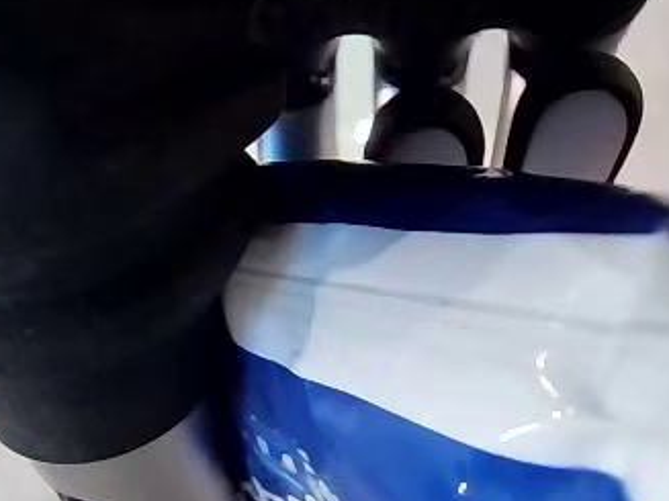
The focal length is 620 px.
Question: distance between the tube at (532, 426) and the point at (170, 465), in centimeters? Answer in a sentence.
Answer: I'd say 4.3 cm.

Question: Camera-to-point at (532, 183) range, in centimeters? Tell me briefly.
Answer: About 7.2 cm.

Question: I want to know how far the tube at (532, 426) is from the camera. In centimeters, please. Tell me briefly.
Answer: 5.6 cm from the camera.

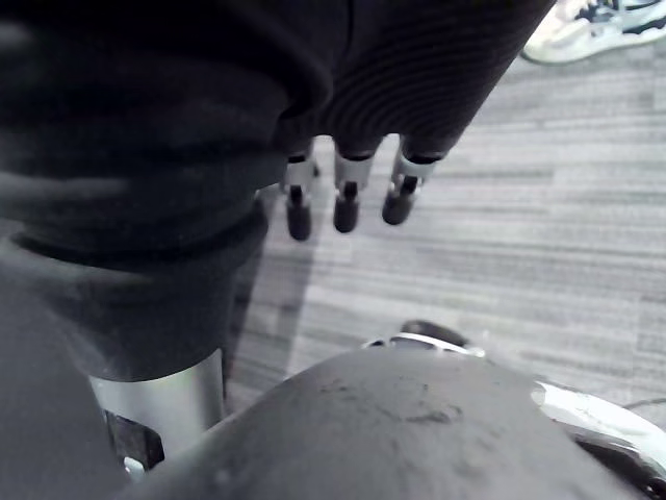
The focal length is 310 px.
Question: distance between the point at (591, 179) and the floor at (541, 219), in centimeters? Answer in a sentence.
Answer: I'd say 9.1 cm.

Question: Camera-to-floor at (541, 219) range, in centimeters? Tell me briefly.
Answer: About 51.3 cm.

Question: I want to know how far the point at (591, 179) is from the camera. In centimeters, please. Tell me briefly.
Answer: 49.5 cm from the camera.

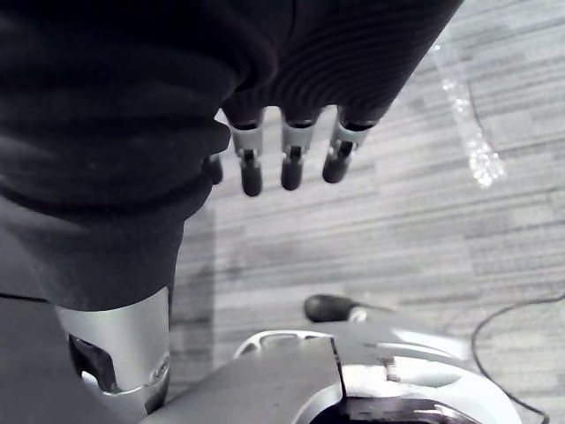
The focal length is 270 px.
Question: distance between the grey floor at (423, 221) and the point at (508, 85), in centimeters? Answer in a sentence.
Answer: I'd say 34.3 cm.

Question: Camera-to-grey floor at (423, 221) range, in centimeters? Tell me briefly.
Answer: About 53.5 cm.

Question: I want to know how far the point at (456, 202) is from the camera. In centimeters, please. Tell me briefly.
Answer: 52.4 cm from the camera.

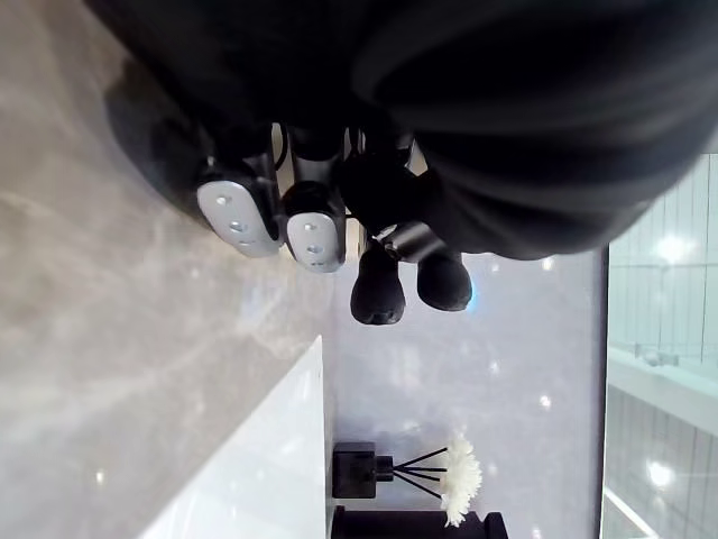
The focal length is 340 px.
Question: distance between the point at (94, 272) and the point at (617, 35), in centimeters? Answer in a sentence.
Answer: I'd say 8.8 cm.

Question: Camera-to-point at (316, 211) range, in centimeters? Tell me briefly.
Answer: About 9.1 cm.

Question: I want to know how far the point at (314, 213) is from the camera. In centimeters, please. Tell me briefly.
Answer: 9.1 cm from the camera.

